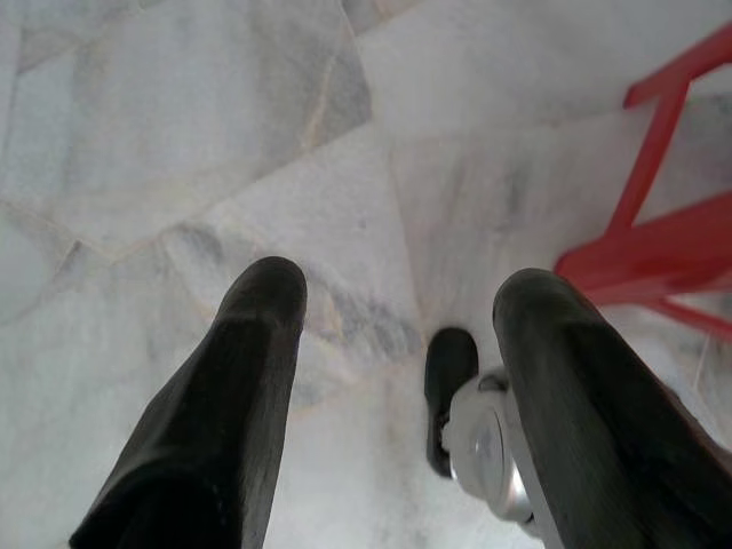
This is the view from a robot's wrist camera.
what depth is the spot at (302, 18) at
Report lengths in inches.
Around 27.5 inches
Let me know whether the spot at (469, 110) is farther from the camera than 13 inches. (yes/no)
Yes
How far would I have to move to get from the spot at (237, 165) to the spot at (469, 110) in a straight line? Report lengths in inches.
Around 13.7 inches
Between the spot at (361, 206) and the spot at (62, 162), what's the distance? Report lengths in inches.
Around 18.1 inches
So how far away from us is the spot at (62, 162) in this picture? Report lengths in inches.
Around 27.5 inches
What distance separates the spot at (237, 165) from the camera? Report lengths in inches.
Around 26.8 inches
